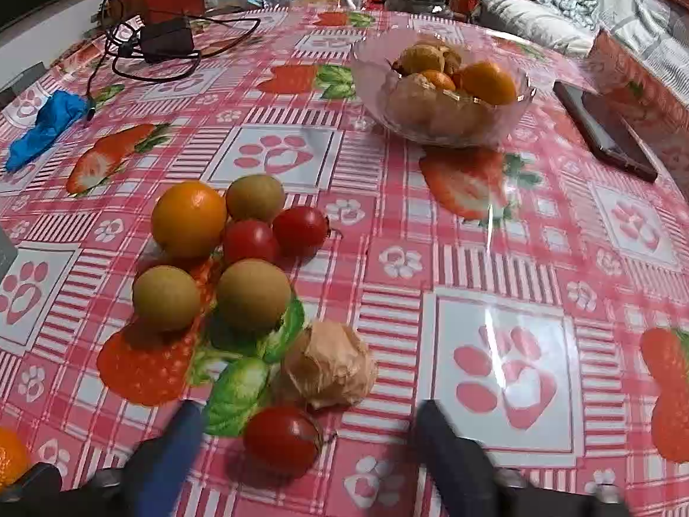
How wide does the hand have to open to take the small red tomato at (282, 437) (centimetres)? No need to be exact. 2
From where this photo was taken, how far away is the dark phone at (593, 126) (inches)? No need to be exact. 9
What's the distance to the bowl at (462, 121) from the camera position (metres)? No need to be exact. 0.17
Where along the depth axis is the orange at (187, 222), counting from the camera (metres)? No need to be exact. 0.15
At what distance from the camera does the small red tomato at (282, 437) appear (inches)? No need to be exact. 4
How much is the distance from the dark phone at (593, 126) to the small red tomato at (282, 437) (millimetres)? 353
